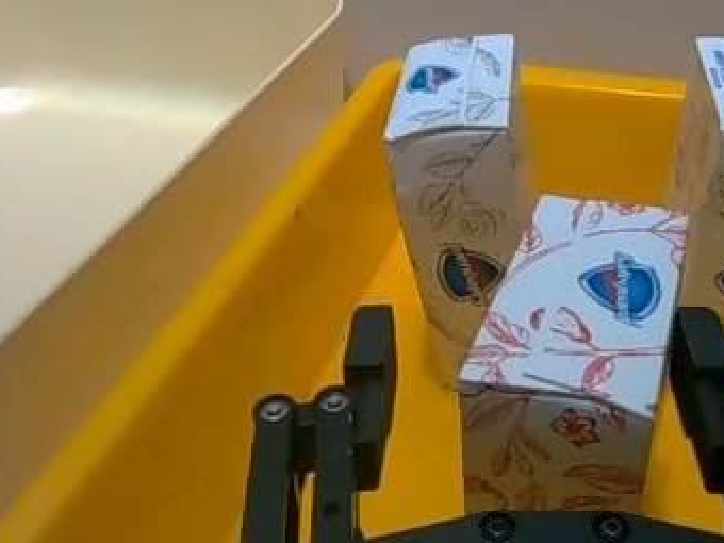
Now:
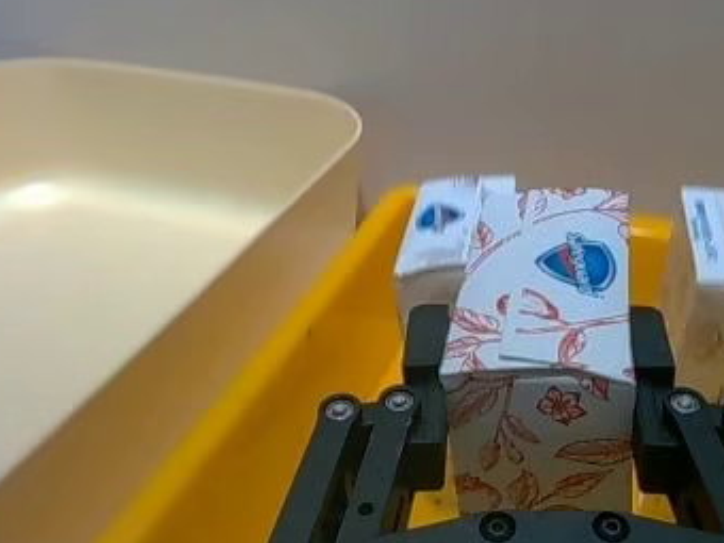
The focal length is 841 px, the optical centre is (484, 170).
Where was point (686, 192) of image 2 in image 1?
[702, 42]
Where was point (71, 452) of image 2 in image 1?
[34, 351]
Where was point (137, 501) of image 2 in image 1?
[107, 398]
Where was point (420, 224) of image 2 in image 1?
[411, 87]
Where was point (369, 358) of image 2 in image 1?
[363, 244]
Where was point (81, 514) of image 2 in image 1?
[55, 417]
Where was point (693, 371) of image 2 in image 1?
[716, 232]
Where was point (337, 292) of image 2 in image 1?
[322, 171]
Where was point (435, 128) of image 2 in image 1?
[422, 0]
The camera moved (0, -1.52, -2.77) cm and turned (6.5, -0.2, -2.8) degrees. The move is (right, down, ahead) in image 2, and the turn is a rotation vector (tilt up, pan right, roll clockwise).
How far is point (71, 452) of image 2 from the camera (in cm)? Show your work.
Match in image 1: (34, 351)
Lens distortion: small
Corrected for the turn = (34, 351) rotated by (-6.5, 0.2, 2.8) degrees = (13, 430)
Parallax in x = 13 − 71 = -58 px
Pixels from centre = 13 − 484 = -471 px
Depth = (focal length × move right − pixels from centre × move ahead) / parallax = (841 × 0 − (-471) × (-2.77)) / (-58) = (0 − 1304.67) / (-58) = -1304.67 / (-58) = 22.5 cm
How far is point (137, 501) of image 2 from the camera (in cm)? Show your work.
Match in image 1: (107, 398)
Lens distortion: small
Corrected for the turn = (107, 398) rotated by (-6.5, 0.2, 2.8) degrees = (83, 484)
Parallax in x = 83 − 137 = -54 px
Pixels from centre = 83 − 484 = -401 px
Depth = (focal length × move right − pixels from centre × move ahead) / parallax = (841 × 0 − (-401) × (-2.77)) / (-54) = (0 − 1110.77) / (-54) = -1110.77 / (-54) = 20.6 cm
